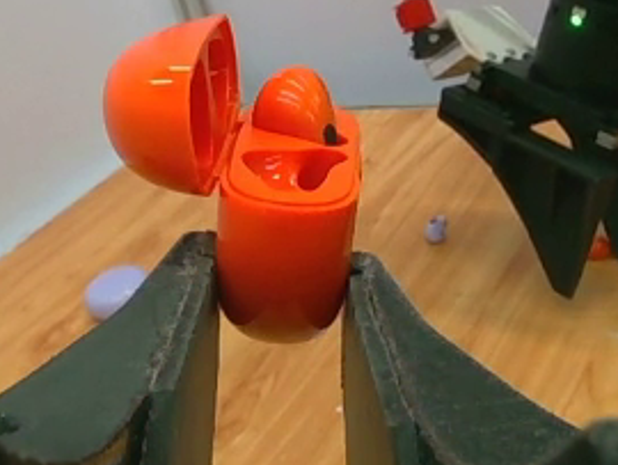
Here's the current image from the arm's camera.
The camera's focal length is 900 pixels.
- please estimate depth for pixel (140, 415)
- Roughly 7.9cm
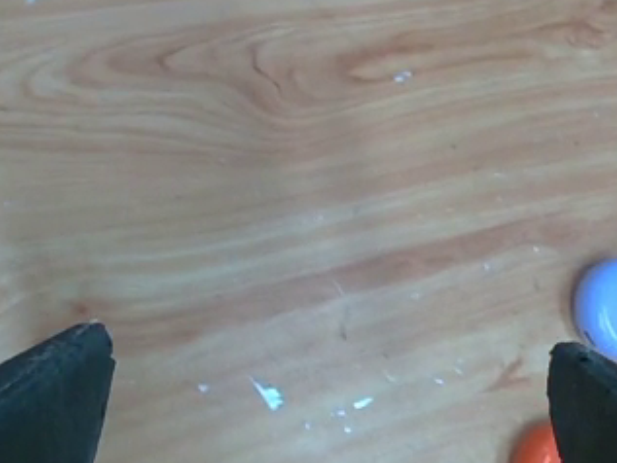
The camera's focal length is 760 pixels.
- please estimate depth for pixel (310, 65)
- Roughly 34.7cm
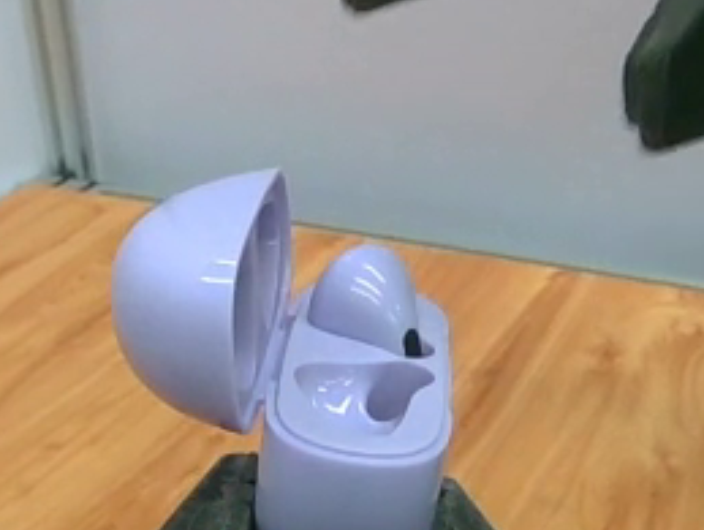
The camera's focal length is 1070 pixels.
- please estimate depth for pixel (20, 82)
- Roughly 91.7cm
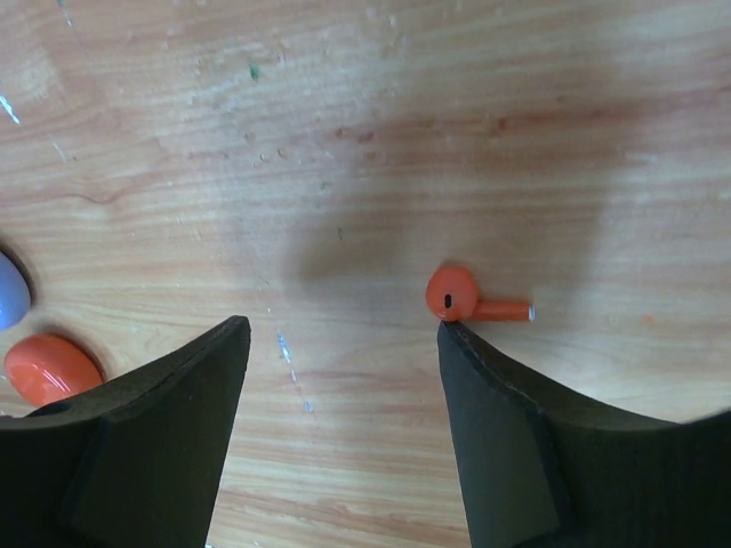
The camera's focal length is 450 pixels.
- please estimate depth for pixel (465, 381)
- Roughly 11.4cm
